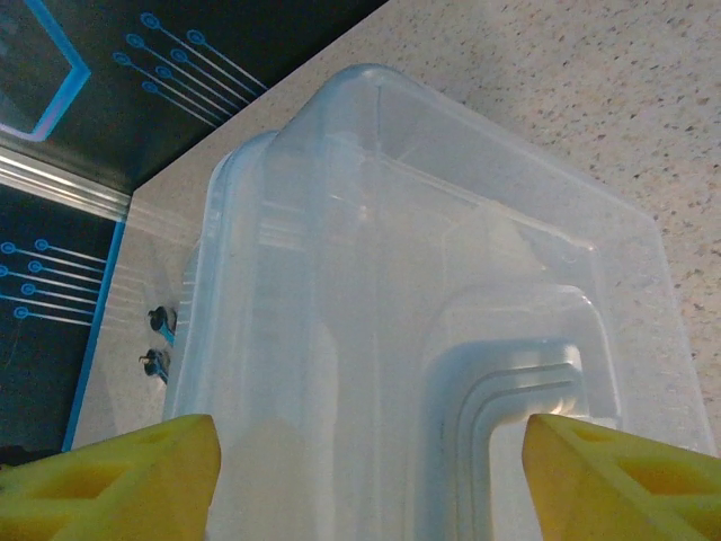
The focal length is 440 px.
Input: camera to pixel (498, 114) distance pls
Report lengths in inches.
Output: 10.4
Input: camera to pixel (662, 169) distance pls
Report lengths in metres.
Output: 0.195
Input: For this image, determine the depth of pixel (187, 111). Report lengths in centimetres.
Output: 54.6
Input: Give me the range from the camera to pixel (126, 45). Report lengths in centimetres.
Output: 45.7
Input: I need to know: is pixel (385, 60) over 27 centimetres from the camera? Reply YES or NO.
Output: YES
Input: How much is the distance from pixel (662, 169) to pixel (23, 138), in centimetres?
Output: 76.7
